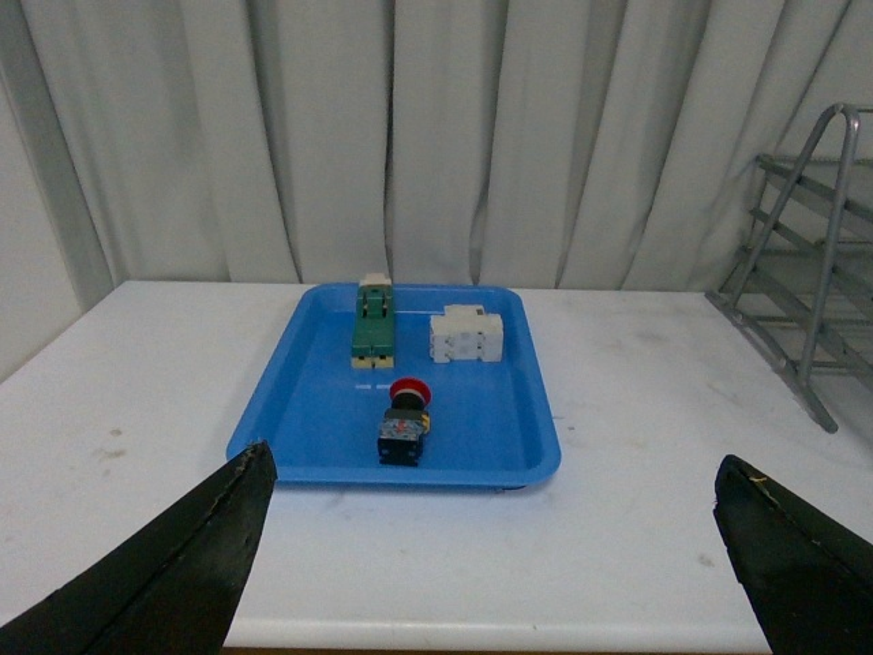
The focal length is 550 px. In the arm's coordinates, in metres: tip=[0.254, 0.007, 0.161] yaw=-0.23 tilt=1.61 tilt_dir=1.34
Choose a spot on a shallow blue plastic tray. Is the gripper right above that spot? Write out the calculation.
Shallow blue plastic tray: pixel (315, 411)
Going straight down, the gripper lands: below the image
Offset right in the image ≈ -0.117 m
Offset up in the image ≈ 0.346 m
Image right, in the arm's axes = (cos(yaw), sin(yaw)) = (cos(-0.23), sin(-0.23)) = (0.974, -0.228)
Image up, in the arm's axes = (-sin(yaw), cos(yaw)) = (0.228, 0.974)
Move = offset right × image right + offset up × image up = -0.117 × (0.974, -0.228) + 0.346 × (0.228, 0.974) = (-0.035, 0.364) m
Target = tip + move = (0.254, 0.007) + (-0.035, 0.364) = (0.219, 0.371) m
Distance to move = √((-0.035)² + 0.364²) = 0.366 m
Lined up (within 0.02 m)? 0.366 ≥ 0.02, so no
